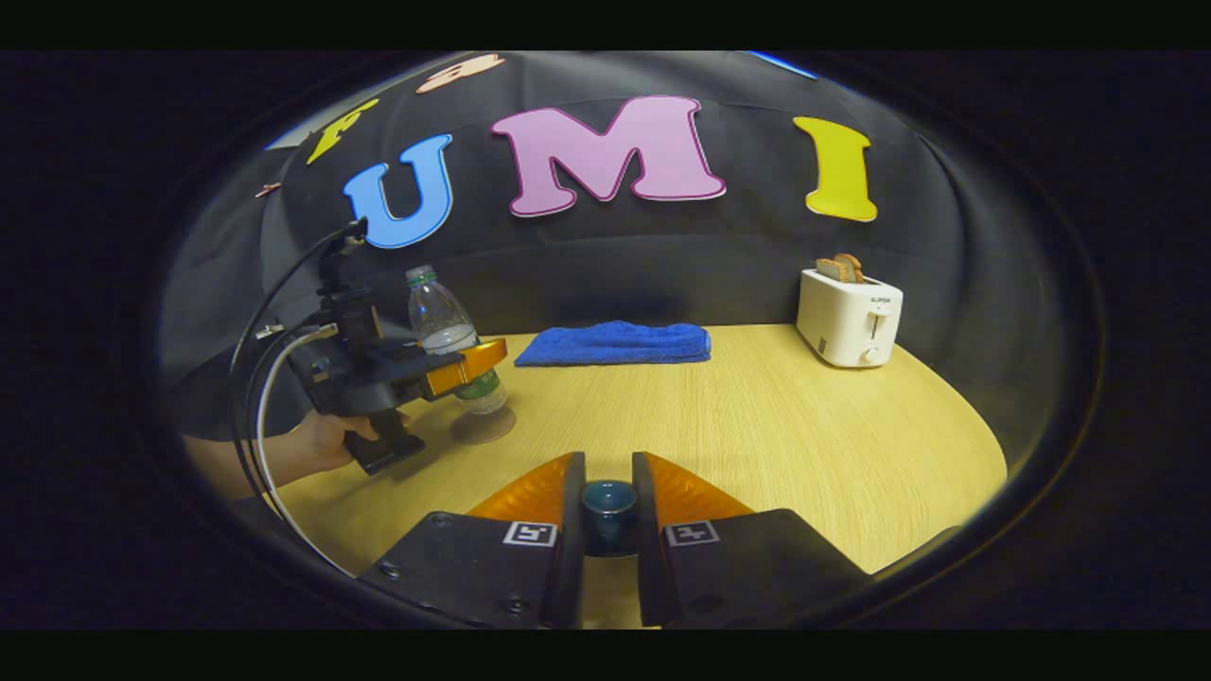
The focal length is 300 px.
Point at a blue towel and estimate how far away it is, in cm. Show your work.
Pixel: (616, 341)
Edge pixels: (530, 344), (710, 340)
Size in the image = sqrt((710 - 530)**2 + (344 - 340)**2) = 180 px
True size ~ 37.1 cm
Distance = focal length * true size / size in the image = 300 * 37.1 / 180 = 61.8 cm
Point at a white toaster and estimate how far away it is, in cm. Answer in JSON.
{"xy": [847, 323], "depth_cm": 36.5}
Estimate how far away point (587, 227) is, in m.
0.527
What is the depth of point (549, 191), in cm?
48.4
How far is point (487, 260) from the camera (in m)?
0.587
